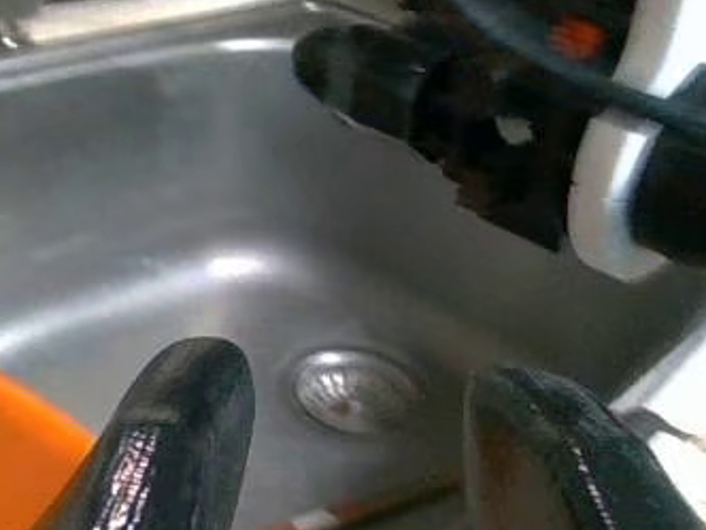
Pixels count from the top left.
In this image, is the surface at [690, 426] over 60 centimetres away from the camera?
No
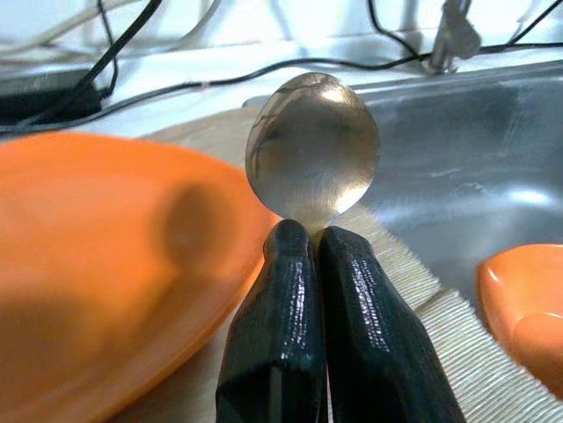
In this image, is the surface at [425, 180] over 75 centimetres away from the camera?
No
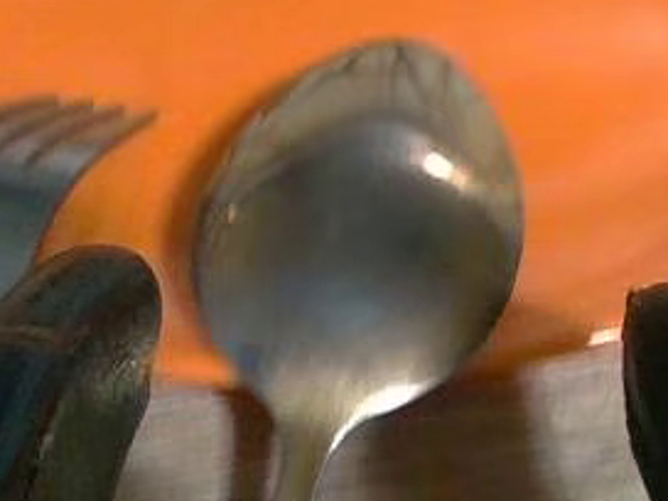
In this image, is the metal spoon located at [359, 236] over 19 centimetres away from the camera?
No
